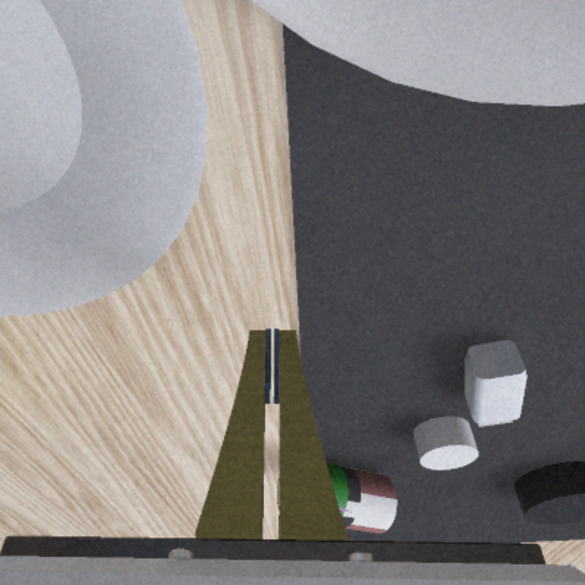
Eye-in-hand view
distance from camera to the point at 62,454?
274 mm
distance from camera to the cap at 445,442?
249 mm
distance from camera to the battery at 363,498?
277 mm
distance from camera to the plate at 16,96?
121 mm
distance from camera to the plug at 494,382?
202 mm
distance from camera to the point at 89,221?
142 mm
